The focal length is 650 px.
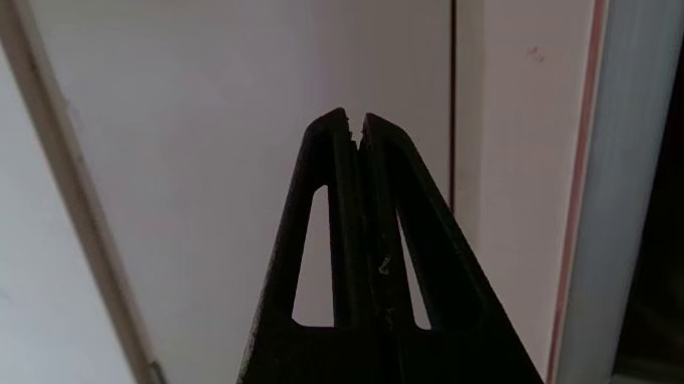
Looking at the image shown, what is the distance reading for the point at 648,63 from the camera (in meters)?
0.341

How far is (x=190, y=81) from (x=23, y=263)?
0.509m

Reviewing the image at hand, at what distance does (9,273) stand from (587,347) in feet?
3.062

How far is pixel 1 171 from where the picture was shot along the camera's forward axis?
0.915 m

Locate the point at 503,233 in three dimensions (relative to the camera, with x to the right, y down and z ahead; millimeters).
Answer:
(173, 43, 715)

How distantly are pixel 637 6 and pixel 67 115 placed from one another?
728mm

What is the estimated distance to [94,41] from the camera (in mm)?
756

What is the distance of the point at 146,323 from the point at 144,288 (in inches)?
3.35

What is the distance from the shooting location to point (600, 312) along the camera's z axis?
1.548 feet

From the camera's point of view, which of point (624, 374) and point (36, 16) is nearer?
point (624, 374)

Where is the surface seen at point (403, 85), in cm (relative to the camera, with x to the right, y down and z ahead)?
(6.4, -11.0, 66.9)

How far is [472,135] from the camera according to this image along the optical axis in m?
0.677

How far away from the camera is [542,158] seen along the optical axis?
0.643 metres

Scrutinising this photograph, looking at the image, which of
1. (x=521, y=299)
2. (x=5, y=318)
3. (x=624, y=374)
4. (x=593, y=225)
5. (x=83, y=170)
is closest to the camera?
(x=593, y=225)

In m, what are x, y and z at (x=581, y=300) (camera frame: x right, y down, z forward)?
(0.166, 0.074, 0.469)

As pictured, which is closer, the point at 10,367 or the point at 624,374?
the point at 624,374

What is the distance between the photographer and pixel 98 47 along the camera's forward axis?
0.758 m

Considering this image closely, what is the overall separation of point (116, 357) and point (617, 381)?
855 millimetres

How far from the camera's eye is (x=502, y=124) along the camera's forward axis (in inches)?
25.14

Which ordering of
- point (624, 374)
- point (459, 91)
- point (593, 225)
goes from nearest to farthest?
1. point (593, 225)
2. point (624, 374)
3. point (459, 91)

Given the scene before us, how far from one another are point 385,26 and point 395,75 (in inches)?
2.15

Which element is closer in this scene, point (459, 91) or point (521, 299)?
point (459, 91)

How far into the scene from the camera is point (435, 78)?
65.4 cm
